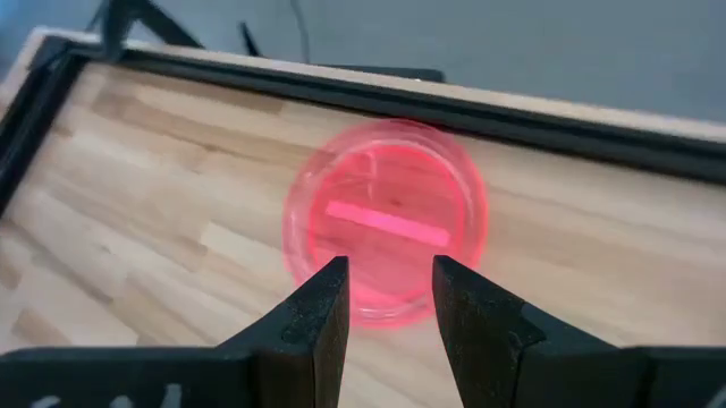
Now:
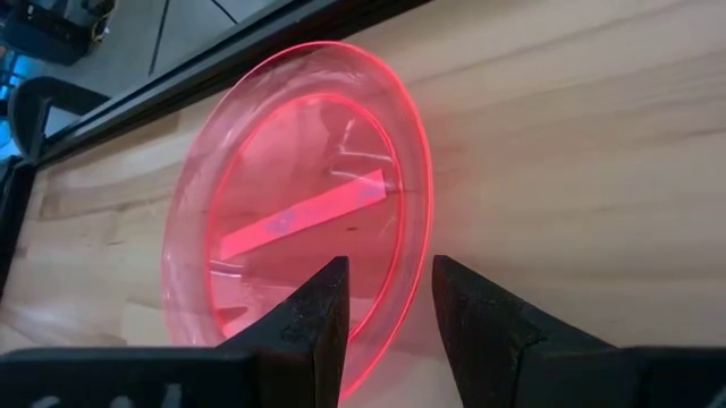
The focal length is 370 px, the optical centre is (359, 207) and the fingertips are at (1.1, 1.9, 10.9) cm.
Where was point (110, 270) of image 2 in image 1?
[191, 191]
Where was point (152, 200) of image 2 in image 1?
[244, 156]
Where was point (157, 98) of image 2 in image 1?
[275, 89]
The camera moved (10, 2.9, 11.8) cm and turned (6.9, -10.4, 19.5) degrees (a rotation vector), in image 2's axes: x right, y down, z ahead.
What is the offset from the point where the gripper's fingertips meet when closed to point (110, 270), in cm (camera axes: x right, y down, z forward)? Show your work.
In image 1: (191, 191)
Lens distortion: small
Corrected for the turn = (191, 191) rotated by (-6.9, 10.4, -19.5) degrees = (276, 278)
Parallax in x = 276 - 110 = 166 px
Pixels from centre = 276 - 359 = -83 px
Depth = (focal length * move right - pixels from centre * move ahead) / parallax = (370 * 10 - (-83) * 11.8) / 166 = (3700 - (-979.4)) / 166 = 4679.4 / 166 = 28.2 cm
Right of the camera ~ -19.2 cm
Down from the camera ~ 4.9 cm
From the fingertips = (right, down, depth) - fingertips = (-19.2, 4.9, 28.2) - (1.1, 1.9, 10.9) = (-20.3, 3.0, 17.3) cm
Would closing now pinch that exact spot? no
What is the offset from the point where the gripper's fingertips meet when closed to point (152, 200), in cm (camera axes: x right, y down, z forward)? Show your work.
In image 1: (244, 156)
Lens distortion: small
Corrected for the turn = (244, 156) rotated by (-6.9, 10.4, -19.5) degrees = (311, 230)
Parallax in x = 311 - 152 = 159 px
Pixels from centre = 311 - 359 = -48 px
Depth = (focal length * move right - pixels from centre * move ahead) / parallax = (370 * 10 - (-48) * 11.8) / 159 = (3700 - (-566.4)) / 159 = 4266.4 / 159 = 26.8 cm
Right of the camera ~ -15.1 cm
Down from the camera ~ -0.5 cm
From the fingertips = (right, down, depth) - fingertips = (-15.1, -0.5, 26.8) - (1.1, 1.9, 10.9) = (-16.2, -2.4, 15.9) cm
Would closing now pinch that exact spot? no
